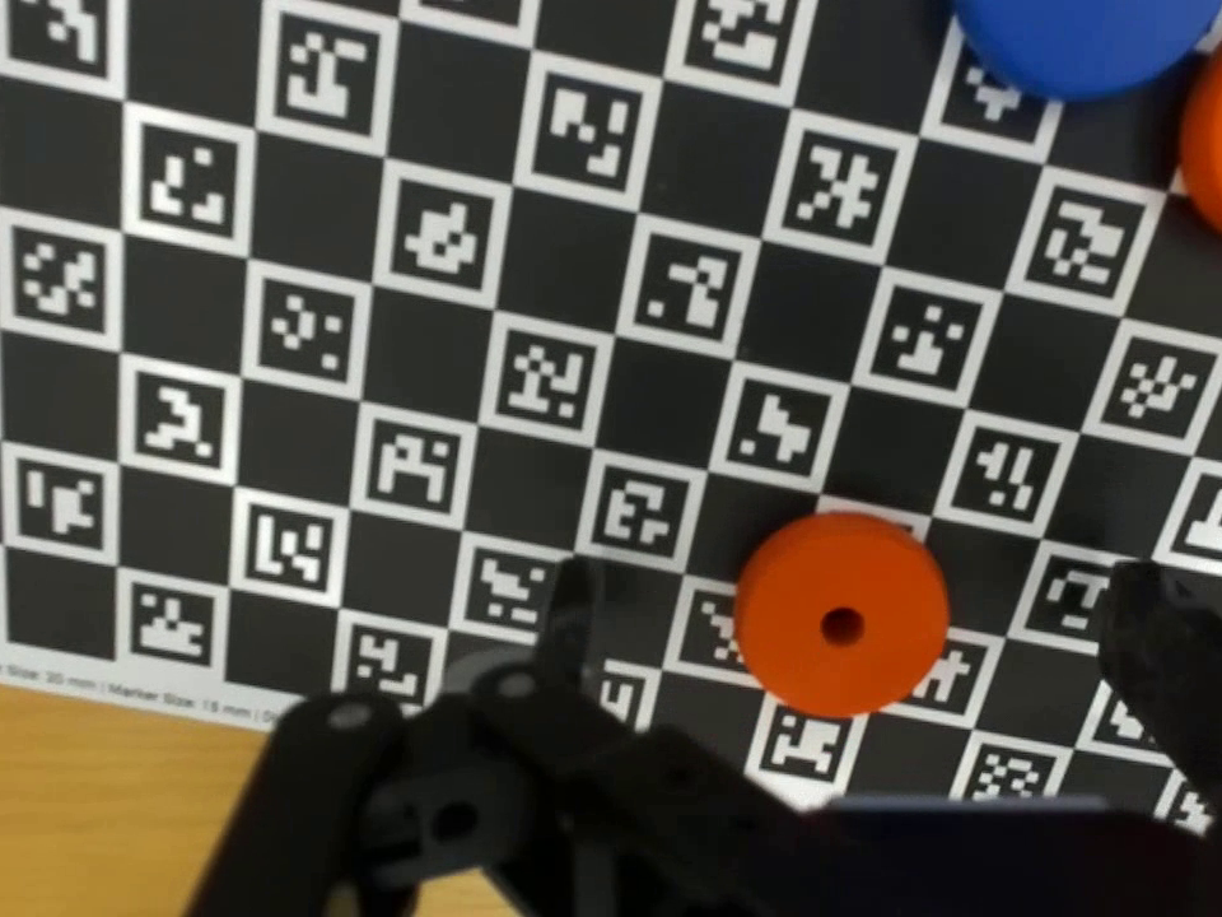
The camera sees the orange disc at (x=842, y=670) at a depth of 160 mm.
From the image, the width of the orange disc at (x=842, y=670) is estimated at 36 mm.
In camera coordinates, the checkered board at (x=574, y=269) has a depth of 150 mm.
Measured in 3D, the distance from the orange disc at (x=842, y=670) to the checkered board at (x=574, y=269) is 81 mm.
